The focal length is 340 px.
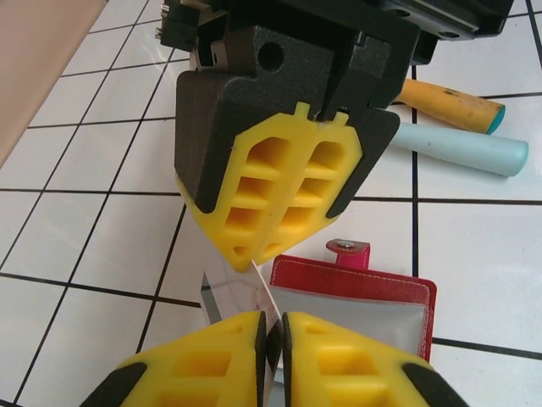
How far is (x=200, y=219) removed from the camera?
9.5cm

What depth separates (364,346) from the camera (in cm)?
7.0

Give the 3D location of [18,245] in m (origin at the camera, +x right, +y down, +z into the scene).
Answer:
(-0.270, 0.043, 0.357)

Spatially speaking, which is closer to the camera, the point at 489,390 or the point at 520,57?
the point at 489,390

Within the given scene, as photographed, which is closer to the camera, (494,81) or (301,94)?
(301,94)

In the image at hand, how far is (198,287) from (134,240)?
0.291 feet

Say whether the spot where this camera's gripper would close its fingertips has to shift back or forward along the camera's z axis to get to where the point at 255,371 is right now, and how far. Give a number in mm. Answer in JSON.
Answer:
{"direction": "back", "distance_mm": 30}

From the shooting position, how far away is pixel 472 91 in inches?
11.22

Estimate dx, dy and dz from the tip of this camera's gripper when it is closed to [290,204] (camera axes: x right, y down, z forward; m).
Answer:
(0.005, -0.034, 0.007)

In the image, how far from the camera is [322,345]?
71 millimetres

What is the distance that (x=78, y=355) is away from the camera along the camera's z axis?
0.27 m

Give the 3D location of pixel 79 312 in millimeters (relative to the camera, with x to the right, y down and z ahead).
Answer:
(-169, 95, 294)

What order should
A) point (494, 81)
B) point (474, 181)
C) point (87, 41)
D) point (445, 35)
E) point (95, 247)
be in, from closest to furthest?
point (445, 35), point (474, 181), point (494, 81), point (95, 247), point (87, 41)

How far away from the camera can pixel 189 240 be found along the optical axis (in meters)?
0.30

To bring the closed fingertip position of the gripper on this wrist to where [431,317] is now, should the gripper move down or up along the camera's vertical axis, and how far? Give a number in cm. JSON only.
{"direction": "down", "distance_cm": 3.2}

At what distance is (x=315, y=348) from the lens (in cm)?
7.0

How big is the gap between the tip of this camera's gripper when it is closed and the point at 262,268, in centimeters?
17.1

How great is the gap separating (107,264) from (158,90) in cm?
22.7

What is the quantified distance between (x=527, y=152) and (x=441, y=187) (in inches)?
2.26

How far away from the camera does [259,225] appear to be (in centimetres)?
10.3

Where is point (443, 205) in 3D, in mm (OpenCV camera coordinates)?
(129, 0, 246)

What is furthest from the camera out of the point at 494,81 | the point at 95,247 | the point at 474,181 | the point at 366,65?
the point at 95,247

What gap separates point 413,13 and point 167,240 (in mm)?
267

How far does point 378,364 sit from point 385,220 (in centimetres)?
20.3

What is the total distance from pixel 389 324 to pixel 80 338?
249 mm

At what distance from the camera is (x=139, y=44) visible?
0.48 m

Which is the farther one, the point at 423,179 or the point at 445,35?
the point at 423,179
